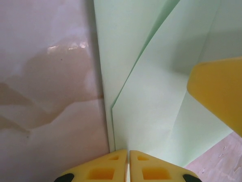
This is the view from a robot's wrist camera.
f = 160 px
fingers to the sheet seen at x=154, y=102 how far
3.7 cm
